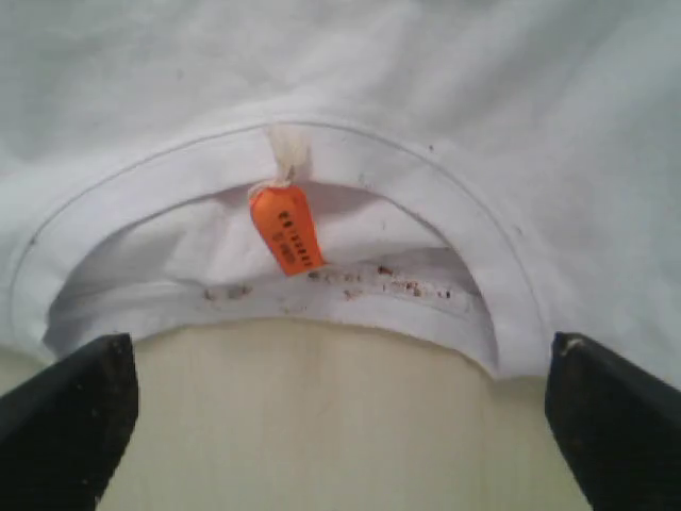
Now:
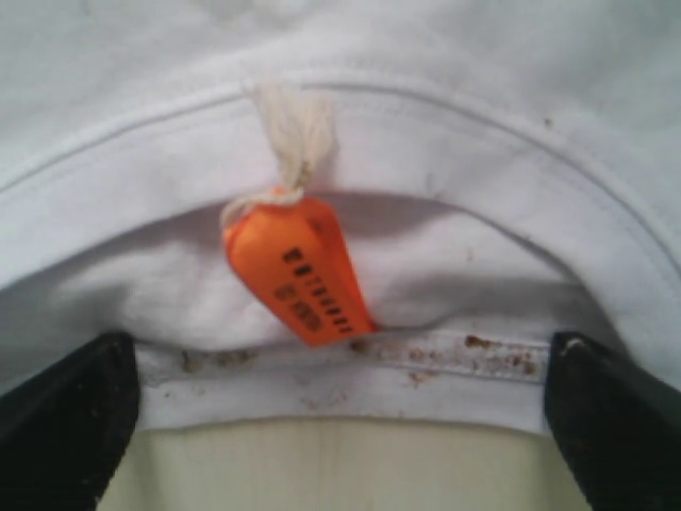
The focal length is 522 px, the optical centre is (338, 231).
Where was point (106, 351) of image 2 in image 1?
on the gripper
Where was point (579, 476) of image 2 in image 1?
on the gripper
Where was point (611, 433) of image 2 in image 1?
on the gripper
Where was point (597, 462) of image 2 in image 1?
on the gripper
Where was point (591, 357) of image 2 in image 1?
on the gripper
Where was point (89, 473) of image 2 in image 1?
on the gripper
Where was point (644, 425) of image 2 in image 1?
on the gripper
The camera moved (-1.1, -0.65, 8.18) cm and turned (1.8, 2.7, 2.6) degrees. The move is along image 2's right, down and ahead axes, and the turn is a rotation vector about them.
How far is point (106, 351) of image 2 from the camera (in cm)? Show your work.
Match in image 1: it moves with the camera, so can't triangulate
Estimated depth ~ 10.5 cm
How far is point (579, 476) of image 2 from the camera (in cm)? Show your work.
Match in image 1: it moves with the camera, so can't triangulate
Estimated depth ~ 10.6 cm
